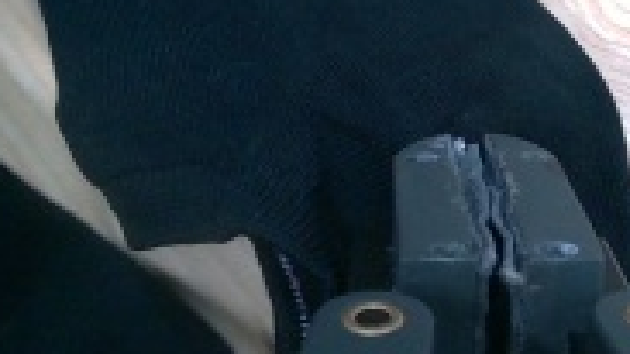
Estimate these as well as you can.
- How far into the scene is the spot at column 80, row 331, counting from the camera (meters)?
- Its depth is about 0.155 m.
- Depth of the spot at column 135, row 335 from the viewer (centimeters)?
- 15.3 cm from the camera.
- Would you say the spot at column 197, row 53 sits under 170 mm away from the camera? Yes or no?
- yes
